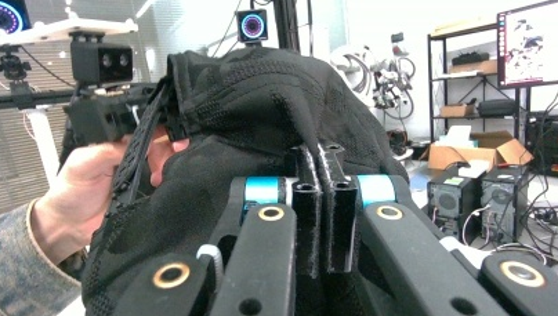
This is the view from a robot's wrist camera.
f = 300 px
Prompt: Judging from the image, how far is the bag at pixel [264, 100] from pixel [212, 244], in cm? Leave out the unit.
Response: 7

Prompt: Tell me the distance from the camera to pixel [510, 129]. [cm] Leave out the unit.
Response: 257

Prompt: Estimate, in the real 3D scene, the distance from pixel [464, 94] to pixel [11, 130]. [cm] Leave out the unit.
Response: 378

Prompt: Depth reading at pixel [528, 146], in cm? Leave out the unit.
Response: 238

Prompt: What's the depth of the bag at pixel [264, 100] in this frame, in cm? Leave out the unit.
Response: 12

Prompt: Judging from the image, how far is pixel [316, 298] from pixel [268, 106], in cm? Leave out the unit.
Response: 7

Prompt: How far does pixel [528, 146] sit from pixel [510, 129], in cm? Leave out the unit.
Response: 25

